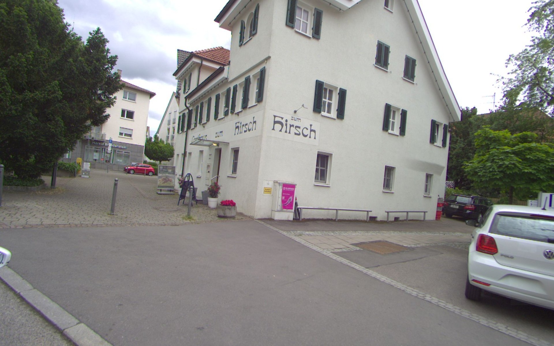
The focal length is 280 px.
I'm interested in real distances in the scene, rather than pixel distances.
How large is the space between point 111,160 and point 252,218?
3778 cm

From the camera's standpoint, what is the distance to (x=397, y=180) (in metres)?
12.9

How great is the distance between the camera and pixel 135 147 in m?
41.5

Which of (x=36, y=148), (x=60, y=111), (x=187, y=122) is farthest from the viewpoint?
(x=187, y=122)

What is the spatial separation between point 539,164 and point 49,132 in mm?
13510

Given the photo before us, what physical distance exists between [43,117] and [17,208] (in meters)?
4.09

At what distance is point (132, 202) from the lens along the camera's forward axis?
33.8ft

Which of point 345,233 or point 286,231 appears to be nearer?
point 286,231

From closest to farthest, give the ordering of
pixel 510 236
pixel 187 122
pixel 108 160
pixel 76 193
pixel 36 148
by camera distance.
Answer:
pixel 510 236
pixel 36 148
pixel 76 193
pixel 187 122
pixel 108 160

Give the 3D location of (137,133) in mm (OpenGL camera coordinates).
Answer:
(-20597, 6671, -41637)

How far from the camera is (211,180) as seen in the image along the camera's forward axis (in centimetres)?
1330

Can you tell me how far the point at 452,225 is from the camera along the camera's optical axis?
13.8 metres

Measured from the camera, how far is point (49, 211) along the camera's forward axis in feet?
21.5

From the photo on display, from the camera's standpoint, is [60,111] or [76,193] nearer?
[60,111]

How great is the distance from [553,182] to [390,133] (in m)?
6.15

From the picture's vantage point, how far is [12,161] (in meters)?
9.29

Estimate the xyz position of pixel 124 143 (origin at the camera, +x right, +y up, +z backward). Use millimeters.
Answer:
(-21844, 5069, -40522)

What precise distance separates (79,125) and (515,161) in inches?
532

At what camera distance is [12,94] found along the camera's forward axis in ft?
24.3

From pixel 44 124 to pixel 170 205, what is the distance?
4.59 meters

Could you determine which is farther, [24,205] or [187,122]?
[187,122]

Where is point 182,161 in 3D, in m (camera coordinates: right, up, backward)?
(-6.26, 1.19, -18.65)

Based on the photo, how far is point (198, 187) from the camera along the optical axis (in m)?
15.0
